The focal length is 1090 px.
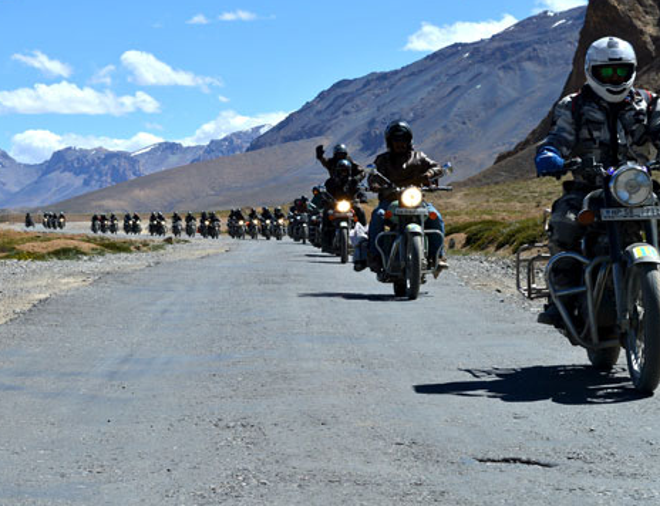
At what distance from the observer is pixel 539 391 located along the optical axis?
7.49 meters

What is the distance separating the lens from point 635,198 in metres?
7.21

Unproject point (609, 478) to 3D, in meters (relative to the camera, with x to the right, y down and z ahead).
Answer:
(1.27, 1.02, 4.96)

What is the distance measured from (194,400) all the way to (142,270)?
1759 cm

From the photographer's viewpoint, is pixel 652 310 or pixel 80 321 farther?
pixel 80 321

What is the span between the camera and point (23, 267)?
2806 centimetres

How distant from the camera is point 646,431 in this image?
6008 millimetres

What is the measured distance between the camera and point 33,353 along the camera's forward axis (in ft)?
33.1

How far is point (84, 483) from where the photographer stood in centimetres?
497

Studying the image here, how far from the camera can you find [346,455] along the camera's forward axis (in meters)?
5.44

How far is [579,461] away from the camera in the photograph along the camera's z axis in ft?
17.4

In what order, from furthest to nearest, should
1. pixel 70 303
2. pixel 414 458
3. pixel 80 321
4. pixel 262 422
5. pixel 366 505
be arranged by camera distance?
1. pixel 70 303
2. pixel 80 321
3. pixel 262 422
4. pixel 414 458
5. pixel 366 505

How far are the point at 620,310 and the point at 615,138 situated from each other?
149cm

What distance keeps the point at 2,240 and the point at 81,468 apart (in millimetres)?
46538

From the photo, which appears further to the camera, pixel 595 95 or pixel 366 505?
pixel 595 95

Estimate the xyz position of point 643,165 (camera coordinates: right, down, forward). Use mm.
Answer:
(2218, -619, 7706)

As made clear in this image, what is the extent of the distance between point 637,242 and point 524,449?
7.71ft

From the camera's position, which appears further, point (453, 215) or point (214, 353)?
point (453, 215)

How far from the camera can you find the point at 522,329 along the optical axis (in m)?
11.7

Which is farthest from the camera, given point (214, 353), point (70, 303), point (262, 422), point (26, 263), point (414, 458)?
point (26, 263)

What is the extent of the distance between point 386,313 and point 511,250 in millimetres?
18337

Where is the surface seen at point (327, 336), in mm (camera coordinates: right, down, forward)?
(-21, 834, 10981)

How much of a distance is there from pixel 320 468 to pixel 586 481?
4.00 ft
